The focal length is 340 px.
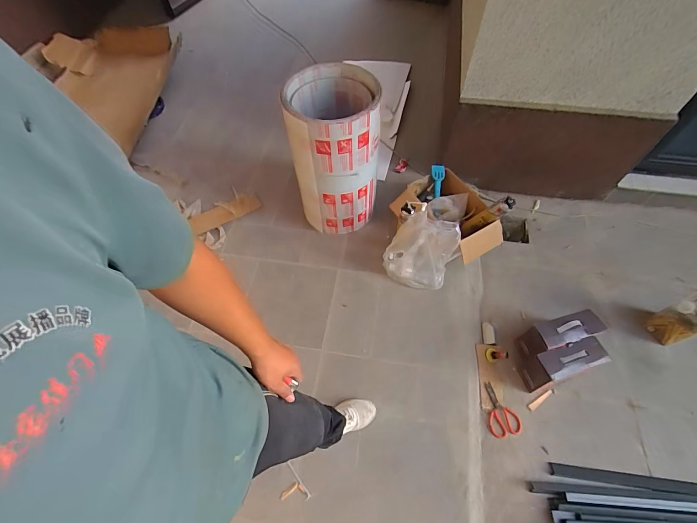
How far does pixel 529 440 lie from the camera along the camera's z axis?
1.246 meters

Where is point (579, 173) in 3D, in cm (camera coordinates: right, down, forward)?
(115.5, -44.2, 168.3)

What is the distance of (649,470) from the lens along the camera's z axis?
1224 millimetres

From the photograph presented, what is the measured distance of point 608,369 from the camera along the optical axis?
1340 mm

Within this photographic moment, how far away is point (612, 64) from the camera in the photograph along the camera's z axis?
1.283 metres

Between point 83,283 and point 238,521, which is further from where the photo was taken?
point 238,521

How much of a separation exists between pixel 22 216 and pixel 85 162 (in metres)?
0.054

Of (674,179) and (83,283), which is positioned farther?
(674,179)

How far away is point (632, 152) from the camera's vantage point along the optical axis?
154.4 centimetres

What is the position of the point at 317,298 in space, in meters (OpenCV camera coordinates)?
(-0.144, 0.170, 1.562)

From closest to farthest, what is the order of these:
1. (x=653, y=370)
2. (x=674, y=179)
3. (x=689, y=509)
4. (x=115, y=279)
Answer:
(x=115, y=279) < (x=689, y=509) < (x=653, y=370) < (x=674, y=179)

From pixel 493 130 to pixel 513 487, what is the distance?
1484 mm

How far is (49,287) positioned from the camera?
0.498ft

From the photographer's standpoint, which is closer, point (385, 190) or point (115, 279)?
point (115, 279)

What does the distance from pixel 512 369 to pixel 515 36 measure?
1.289 m

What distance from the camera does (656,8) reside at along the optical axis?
1126mm

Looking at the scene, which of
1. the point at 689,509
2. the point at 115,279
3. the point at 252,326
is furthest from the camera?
the point at 689,509

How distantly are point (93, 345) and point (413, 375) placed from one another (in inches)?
51.83

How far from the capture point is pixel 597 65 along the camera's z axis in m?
1.294

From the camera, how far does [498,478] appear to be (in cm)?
118.8

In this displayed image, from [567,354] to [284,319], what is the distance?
112.3 cm

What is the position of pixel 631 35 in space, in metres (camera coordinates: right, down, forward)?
(1.011, -0.805, 1.203)

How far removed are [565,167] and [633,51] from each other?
20.83 inches
